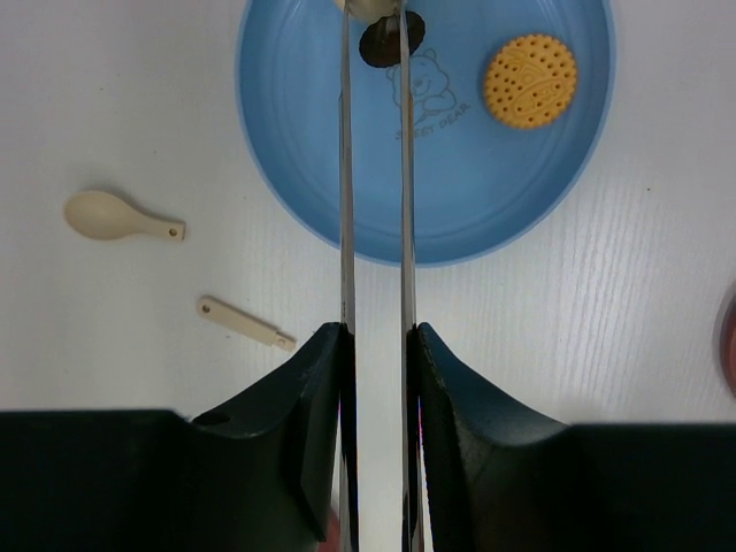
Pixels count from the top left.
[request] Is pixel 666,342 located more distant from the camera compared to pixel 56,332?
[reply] no
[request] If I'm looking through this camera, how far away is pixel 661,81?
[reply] 0.246 m
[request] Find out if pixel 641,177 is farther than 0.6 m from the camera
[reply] no
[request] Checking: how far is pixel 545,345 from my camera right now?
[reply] 0.293 m
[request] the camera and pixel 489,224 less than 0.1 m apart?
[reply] no
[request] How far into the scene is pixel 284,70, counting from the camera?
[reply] 0.260 m
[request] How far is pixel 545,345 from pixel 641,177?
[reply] 0.117 m
